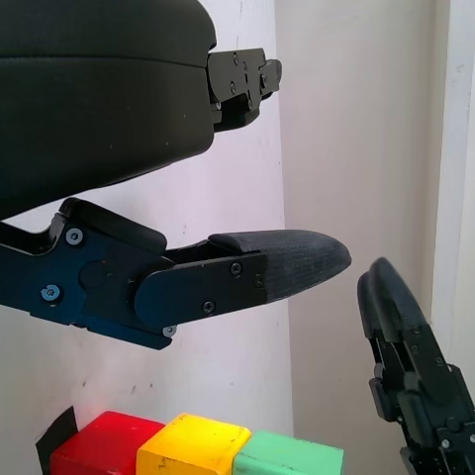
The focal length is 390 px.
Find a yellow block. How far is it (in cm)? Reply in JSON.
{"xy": [193, 445], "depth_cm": 19.1}
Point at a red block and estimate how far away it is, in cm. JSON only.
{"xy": [105, 447], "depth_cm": 20.0}
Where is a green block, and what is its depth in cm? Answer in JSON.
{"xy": [270, 454], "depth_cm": 18.4}
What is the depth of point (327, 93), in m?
0.523
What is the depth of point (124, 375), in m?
0.257
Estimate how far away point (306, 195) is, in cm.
56.8
